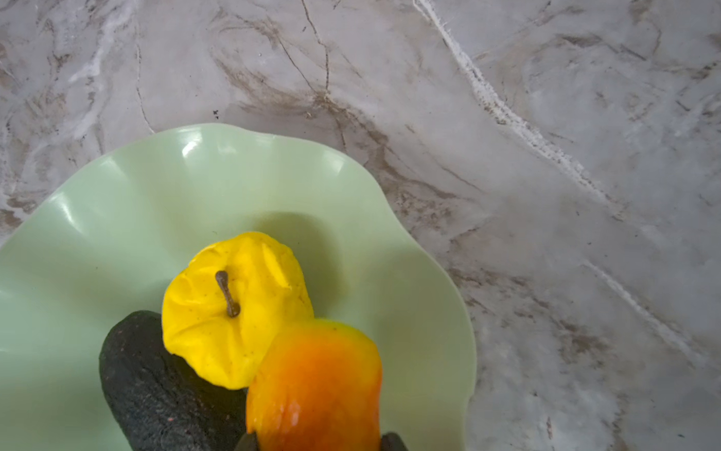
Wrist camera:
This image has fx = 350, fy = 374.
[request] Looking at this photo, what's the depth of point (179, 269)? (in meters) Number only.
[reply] 0.183
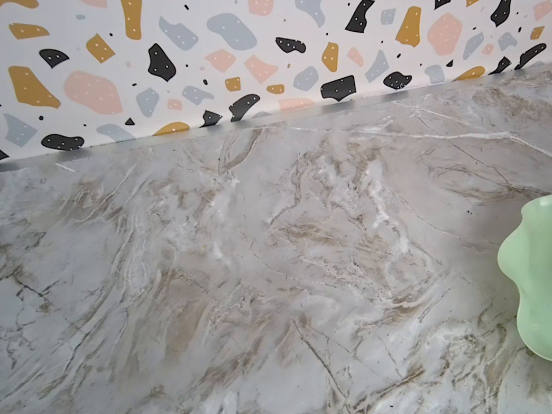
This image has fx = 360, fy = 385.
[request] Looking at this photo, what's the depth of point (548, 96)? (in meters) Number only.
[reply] 0.519
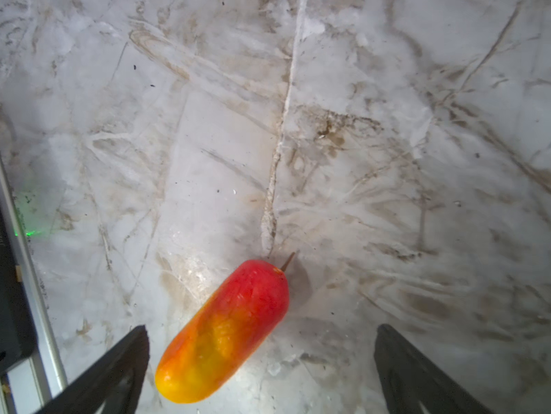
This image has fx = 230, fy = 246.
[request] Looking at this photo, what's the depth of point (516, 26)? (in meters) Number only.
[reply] 0.160
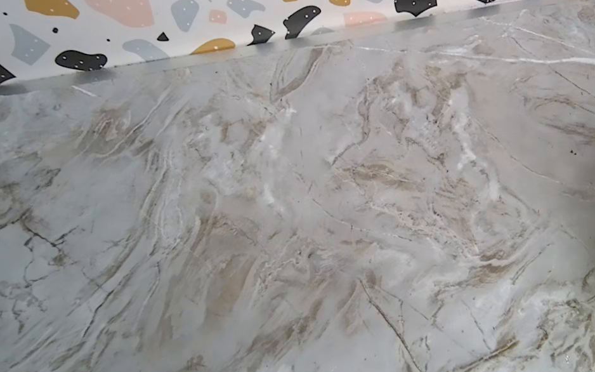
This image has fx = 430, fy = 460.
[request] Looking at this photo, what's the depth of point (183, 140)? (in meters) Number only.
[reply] 0.478
